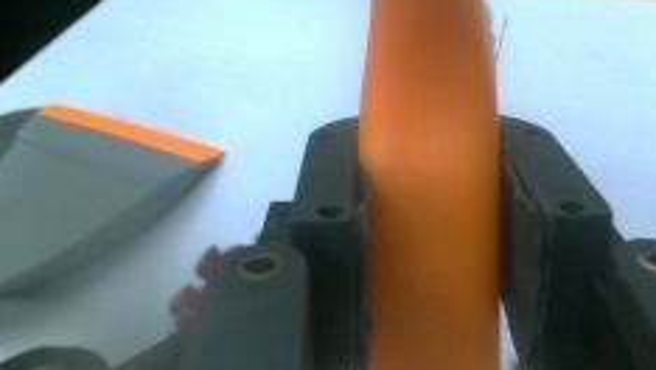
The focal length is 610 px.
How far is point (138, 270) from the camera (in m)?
0.308
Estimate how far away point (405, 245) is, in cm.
8.6
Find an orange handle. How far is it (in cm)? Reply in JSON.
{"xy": [430, 102], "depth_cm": 8.6}
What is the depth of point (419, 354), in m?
0.087
